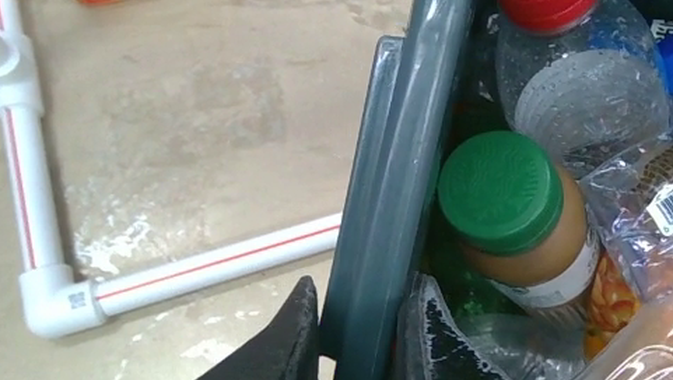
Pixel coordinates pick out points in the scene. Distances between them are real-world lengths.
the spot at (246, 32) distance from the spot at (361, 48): 0.100 m
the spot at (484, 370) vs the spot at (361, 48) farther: the spot at (361, 48)
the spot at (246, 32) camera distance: 0.535 m
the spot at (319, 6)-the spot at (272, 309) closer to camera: the spot at (272, 309)
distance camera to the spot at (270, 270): 0.477 m
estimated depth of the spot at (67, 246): 0.479 m
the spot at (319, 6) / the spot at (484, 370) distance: 0.498 m
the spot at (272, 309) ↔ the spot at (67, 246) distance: 0.161 m
